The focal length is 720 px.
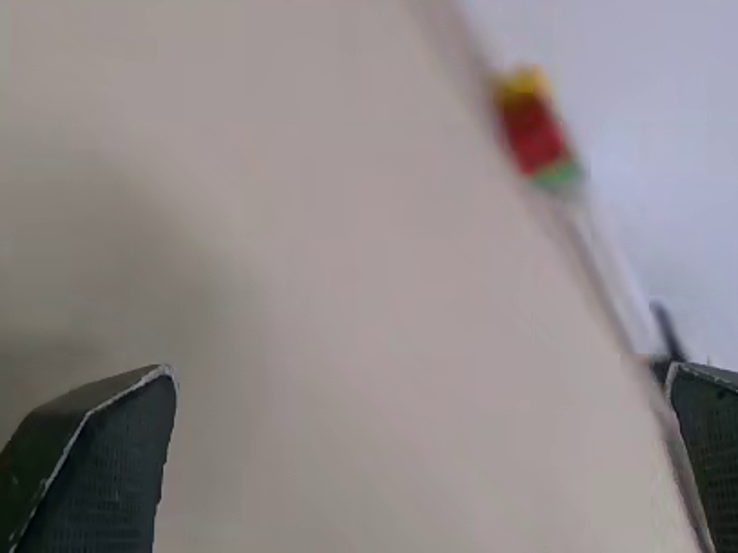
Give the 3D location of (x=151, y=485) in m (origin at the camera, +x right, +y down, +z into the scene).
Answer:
(-0.027, 0.026, 0.086)

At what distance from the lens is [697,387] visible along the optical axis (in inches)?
3.69

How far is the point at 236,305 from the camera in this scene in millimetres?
141

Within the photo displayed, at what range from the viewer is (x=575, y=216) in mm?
693

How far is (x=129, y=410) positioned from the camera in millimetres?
81

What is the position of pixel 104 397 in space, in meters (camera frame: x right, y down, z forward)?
(-0.029, 0.013, 0.076)

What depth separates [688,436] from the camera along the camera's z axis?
0.319 feet

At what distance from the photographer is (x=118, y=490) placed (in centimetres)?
7.6

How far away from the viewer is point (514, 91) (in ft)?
2.000

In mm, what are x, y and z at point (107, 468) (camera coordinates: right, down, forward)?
(-28, 20, 74)

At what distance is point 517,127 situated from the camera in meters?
0.576

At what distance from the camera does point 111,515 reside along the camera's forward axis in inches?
2.90
